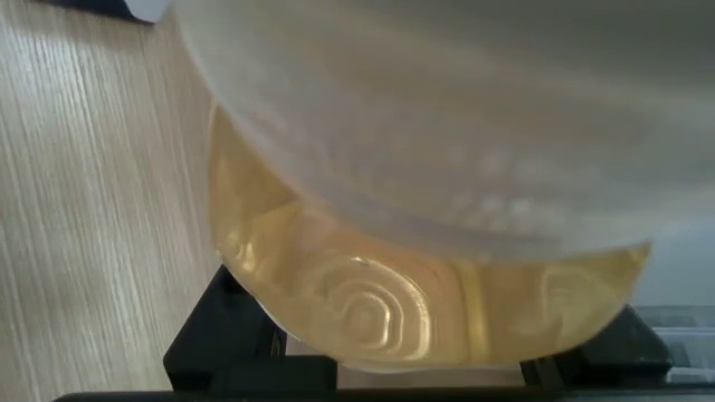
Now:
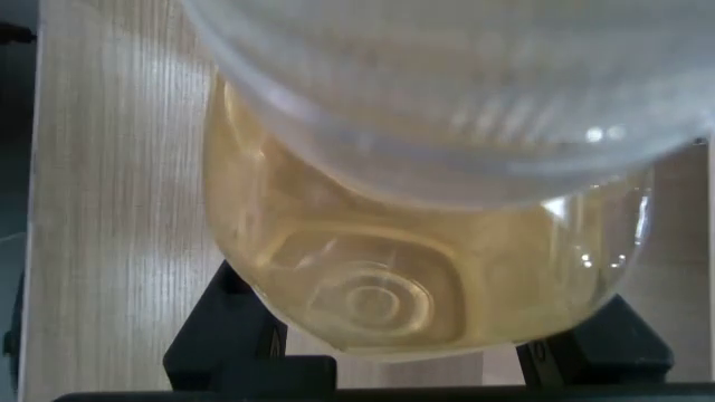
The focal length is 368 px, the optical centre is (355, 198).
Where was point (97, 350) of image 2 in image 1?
out of view
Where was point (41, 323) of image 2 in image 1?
out of view
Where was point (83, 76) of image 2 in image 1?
out of view
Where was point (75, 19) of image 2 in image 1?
out of view
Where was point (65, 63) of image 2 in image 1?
out of view
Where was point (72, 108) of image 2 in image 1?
out of view
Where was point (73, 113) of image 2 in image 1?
out of view
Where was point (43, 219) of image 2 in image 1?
out of view
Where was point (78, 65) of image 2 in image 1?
out of view
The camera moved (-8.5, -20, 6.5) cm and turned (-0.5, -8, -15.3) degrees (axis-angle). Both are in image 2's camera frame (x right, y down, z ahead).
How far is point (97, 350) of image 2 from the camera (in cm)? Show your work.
In image 1: out of view, so can't triangulate
Depth by eye ≈ 16.8 cm
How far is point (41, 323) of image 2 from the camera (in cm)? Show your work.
In image 1: out of view, so can't triangulate
Depth by eye ≈ 15.4 cm
